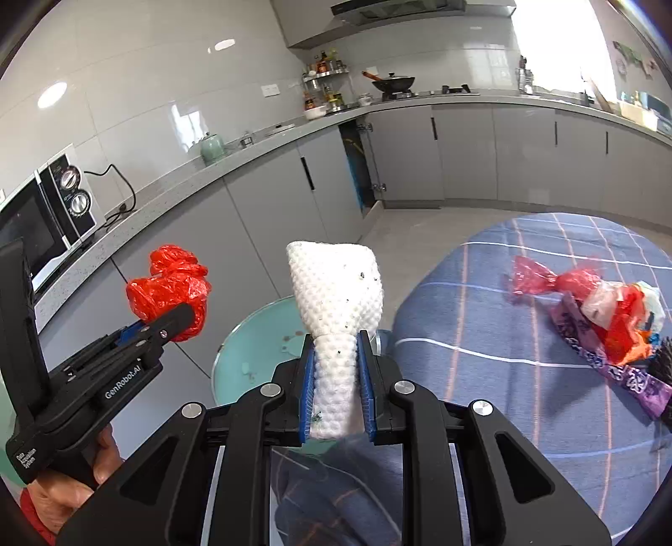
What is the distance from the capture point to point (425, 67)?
1429mm

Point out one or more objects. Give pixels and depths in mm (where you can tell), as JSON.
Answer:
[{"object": "blue checked tablecloth", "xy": [482, 356], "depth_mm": 205}, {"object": "white foam net sleeve", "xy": [337, 294]}, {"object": "microwave", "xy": [47, 214]}]

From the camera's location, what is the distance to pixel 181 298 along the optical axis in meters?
0.170

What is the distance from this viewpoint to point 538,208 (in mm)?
1290

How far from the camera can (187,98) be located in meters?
0.956

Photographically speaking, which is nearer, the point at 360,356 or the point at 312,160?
the point at 360,356

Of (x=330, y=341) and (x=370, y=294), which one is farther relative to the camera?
(x=370, y=294)

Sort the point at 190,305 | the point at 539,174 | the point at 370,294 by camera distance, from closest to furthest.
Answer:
the point at 370,294 < the point at 190,305 < the point at 539,174

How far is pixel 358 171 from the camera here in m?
1.777

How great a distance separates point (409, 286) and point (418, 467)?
120.2 centimetres

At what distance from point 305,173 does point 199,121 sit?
0.718 metres

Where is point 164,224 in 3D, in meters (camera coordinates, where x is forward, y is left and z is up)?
(0.533, 0.412, 0.128)

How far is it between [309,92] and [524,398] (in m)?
2.272

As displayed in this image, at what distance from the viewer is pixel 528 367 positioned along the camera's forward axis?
18.1 centimetres

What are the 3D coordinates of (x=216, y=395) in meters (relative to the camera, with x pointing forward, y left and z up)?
(0.271, 0.141, -0.145)

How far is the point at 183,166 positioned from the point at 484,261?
1.306 meters

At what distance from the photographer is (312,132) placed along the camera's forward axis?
39.66 inches

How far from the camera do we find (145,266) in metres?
0.500
